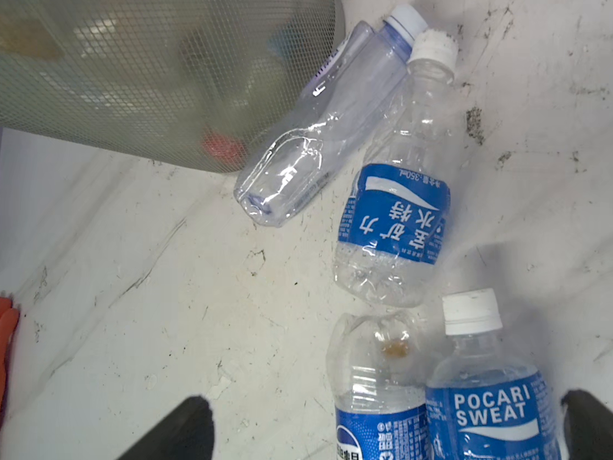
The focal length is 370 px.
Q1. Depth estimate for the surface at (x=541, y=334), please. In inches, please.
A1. 8.0in.

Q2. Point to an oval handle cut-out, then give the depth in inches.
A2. Not in the image.

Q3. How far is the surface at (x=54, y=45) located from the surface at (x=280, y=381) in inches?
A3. 9.8in.

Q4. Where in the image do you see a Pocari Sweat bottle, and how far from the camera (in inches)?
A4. (x=492, y=430), 6.4in

